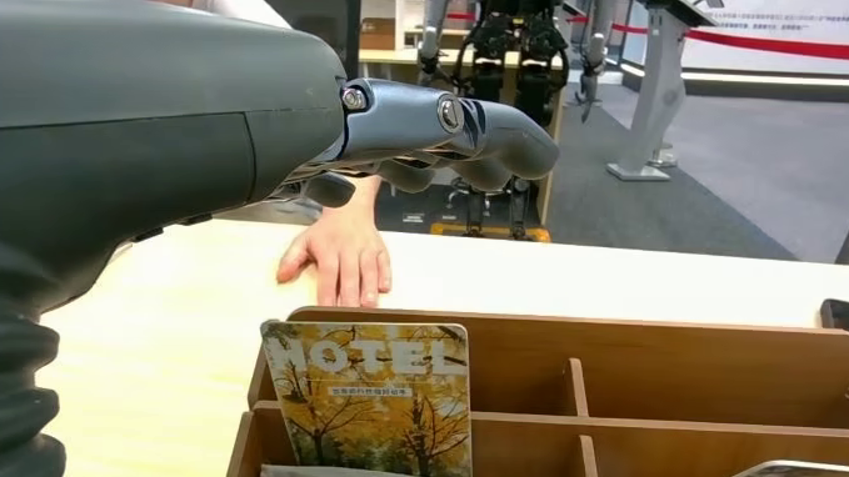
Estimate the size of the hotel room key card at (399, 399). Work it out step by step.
Physical size ~ 4.9 cm
Edges: (276, 392), (469, 403)
Size in pixels = sqrt((469 - 276)**2 + (403 - 392)**2) = 193 px
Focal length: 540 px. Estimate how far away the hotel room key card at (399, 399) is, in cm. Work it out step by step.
Depth = focal length * physical size / size in pixels = 540 * 4.9 / 193 = 13.7 cm
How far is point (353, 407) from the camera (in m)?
0.14
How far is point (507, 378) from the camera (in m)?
0.17
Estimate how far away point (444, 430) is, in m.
0.14
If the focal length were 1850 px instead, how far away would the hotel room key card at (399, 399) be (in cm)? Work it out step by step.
Depth = focal length * physical size / size in pixels = 1850 * 4.9 / 193 = 47.0 cm
